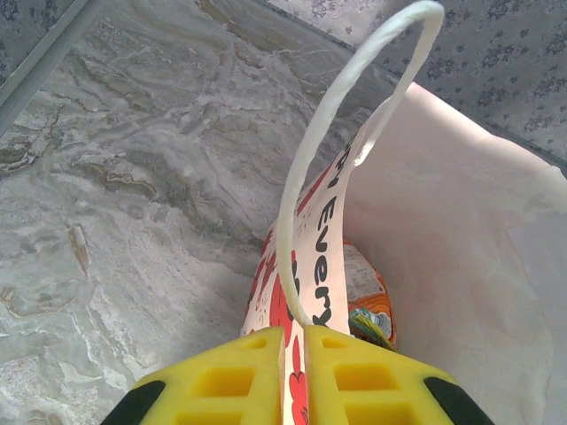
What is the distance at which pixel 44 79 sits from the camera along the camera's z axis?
38.9 centimetres

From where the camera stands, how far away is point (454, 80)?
0.618 meters

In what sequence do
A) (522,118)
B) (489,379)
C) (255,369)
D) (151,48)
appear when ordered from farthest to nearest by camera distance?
(522,118), (151,48), (489,379), (255,369)

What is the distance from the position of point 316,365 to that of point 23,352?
0.336 m

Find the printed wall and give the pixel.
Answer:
[323,239]

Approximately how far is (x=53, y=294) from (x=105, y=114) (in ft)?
0.669

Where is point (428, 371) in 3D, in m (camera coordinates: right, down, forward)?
(0.026, 0.030, 0.064)

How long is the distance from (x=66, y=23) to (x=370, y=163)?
18.02 inches

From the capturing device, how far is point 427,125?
203 mm

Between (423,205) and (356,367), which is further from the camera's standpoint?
(423,205)

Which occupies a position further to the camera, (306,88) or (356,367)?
(306,88)

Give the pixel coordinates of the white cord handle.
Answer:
(327, 105)

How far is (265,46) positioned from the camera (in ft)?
1.716

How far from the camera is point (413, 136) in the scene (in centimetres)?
21.4

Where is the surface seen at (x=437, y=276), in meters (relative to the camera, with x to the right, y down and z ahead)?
(0.136, 0.058, 0.315)

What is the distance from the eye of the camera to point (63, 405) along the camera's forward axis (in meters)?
0.291

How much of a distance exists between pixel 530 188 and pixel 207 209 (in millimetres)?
305

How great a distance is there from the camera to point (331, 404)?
0.055 meters

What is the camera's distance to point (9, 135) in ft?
1.153

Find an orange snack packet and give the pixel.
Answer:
(376, 305)
